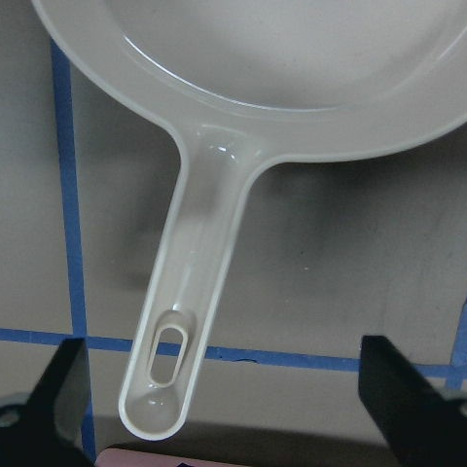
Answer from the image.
Along the direction of approach, how far does the handle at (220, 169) lie ahead of the tips?
[A] 5.1in
[B] 2.6in
B
is it lined up with the handle within 1in or not
[A] Yes
[B] No
B
